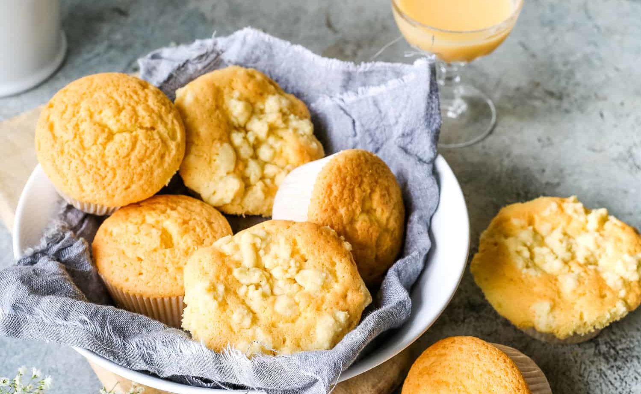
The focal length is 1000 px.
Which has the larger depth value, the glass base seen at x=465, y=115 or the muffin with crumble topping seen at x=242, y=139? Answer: Looks like the glass base.
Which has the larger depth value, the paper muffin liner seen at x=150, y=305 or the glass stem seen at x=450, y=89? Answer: Looks like the glass stem.
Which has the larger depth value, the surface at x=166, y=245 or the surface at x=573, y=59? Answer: Looks like the surface at x=573, y=59.
